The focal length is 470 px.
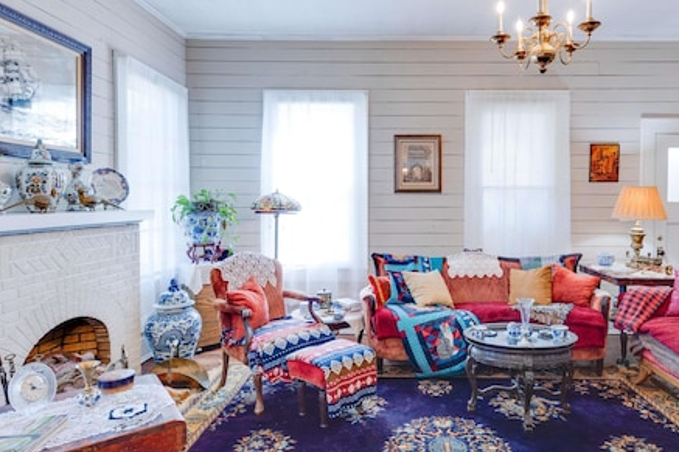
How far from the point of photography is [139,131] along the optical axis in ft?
13.7

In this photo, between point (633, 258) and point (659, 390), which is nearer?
point (659, 390)

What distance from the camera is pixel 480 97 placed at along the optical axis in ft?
15.5

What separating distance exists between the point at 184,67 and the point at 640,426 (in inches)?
198

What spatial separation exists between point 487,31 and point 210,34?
2.81 m

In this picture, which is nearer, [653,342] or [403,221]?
[653,342]

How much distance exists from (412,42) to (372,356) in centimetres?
328

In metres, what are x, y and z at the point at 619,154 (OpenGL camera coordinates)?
(2.94, 0.75, -4.62)

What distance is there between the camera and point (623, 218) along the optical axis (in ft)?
13.4

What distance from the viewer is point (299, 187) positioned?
16.3 ft

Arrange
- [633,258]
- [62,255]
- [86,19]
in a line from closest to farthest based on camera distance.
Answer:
[62,255] → [86,19] → [633,258]

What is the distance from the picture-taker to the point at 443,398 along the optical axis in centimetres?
330

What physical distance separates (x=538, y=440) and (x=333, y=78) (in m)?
3.78

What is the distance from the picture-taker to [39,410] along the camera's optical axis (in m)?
1.86

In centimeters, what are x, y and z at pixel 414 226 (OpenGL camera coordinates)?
(81, 0, -496)

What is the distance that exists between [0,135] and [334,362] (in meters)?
2.25

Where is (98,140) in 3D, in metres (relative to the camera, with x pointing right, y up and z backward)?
(-1.75, 0.64, -3.75)

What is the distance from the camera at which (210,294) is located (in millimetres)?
4514

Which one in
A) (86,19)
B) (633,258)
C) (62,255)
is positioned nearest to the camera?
(62,255)

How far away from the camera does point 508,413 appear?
2979 millimetres

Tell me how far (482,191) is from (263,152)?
2303mm

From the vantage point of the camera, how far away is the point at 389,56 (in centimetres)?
484

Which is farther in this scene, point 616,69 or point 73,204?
point 616,69
